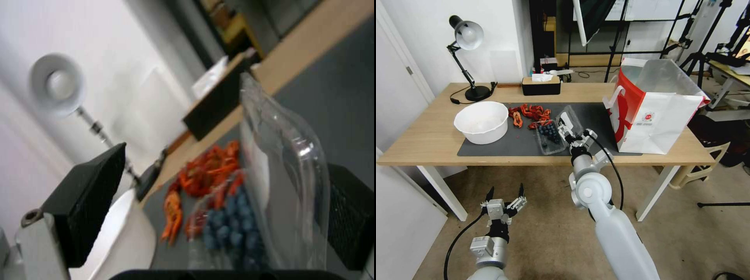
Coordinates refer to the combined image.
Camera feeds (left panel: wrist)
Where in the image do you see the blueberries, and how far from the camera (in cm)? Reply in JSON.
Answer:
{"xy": [229, 229], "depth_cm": 24.2}

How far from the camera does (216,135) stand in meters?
0.545

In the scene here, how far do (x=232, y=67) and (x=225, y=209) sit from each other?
34.3 centimetres

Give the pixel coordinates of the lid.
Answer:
[280,171]

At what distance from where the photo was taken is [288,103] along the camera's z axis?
36.1 centimetres

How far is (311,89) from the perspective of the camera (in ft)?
1.094

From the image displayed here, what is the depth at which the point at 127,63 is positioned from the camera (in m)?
0.754

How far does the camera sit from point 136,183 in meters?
0.795

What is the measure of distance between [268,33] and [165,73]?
7.409ft

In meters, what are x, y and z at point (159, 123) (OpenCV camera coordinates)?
(-0.120, -0.060, 0.794)

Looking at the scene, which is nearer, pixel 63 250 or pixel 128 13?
pixel 63 250

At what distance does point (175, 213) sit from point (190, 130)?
25.5 cm

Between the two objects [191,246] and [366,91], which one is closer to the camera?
[366,91]

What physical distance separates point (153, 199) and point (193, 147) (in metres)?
0.185

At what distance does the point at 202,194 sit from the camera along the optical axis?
1.241 feet

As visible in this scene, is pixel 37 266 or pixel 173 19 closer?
pixel 37 266

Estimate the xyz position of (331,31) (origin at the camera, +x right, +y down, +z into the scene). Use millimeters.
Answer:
(310, -179, 405)

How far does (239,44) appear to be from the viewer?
2234 mm

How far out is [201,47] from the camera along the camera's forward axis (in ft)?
2.613
